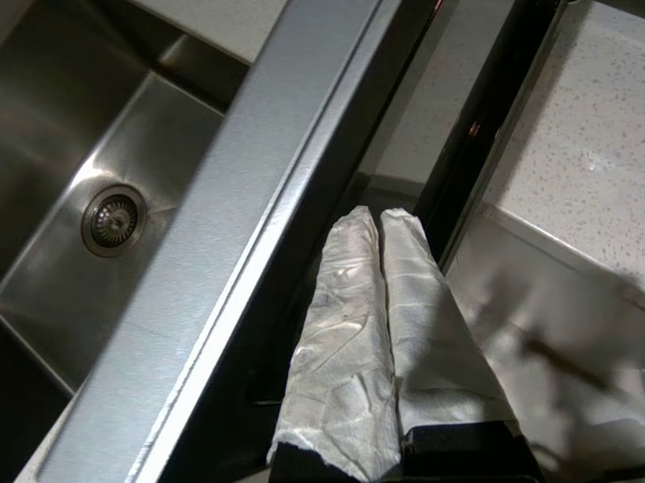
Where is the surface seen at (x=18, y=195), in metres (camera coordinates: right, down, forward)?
(-0.474, -0.071, 0.794)

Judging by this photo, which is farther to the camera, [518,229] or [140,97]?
[140,97]

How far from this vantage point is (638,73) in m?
0.397

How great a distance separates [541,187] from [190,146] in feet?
1.827

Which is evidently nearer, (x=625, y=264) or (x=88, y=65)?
(x=625, y=264)

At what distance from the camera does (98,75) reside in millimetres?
793

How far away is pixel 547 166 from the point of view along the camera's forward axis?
0.402 meters

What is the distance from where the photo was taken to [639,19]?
40.5cm

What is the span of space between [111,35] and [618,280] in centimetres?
74.5

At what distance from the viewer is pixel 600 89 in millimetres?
403

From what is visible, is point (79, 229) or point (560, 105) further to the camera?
point (79, 229)

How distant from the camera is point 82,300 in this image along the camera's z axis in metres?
0.805

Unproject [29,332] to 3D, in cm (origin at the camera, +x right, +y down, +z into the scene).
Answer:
(-47.9, 14.9, 82.3)

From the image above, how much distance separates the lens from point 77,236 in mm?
834

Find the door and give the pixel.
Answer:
(231, 229)

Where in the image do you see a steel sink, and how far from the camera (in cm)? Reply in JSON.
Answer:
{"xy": [22, 205], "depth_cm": 81.0}

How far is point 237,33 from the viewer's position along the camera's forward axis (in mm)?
531

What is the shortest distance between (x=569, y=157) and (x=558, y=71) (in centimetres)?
7.5
